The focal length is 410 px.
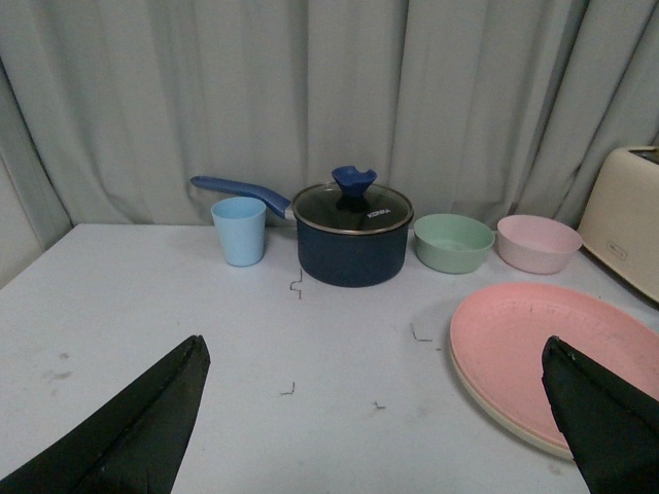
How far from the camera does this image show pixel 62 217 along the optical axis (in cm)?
68.2

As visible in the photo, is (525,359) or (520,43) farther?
(520,43)

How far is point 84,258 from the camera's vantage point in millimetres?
623

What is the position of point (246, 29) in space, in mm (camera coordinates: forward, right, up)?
(515, -104, 283)

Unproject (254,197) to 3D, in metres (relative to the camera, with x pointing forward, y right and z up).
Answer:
(0.619, -0.112, 0.084)

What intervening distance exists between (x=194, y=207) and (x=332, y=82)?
30.7cm

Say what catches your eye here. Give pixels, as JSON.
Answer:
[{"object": "pink plate", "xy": [535, 345]}]

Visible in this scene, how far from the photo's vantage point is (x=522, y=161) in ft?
2.018

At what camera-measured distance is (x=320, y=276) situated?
0.574 m

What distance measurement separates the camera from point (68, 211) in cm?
69.0

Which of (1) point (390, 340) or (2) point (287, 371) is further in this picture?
(1) point (390, 340)

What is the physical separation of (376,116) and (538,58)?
0.731 feet

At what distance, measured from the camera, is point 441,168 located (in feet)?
2.073

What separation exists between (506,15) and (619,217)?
31.9 cm

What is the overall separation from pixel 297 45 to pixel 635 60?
44.9cm

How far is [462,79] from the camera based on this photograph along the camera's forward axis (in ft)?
1.807

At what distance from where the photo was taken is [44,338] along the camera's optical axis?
477mm

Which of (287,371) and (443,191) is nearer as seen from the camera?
(287,371)
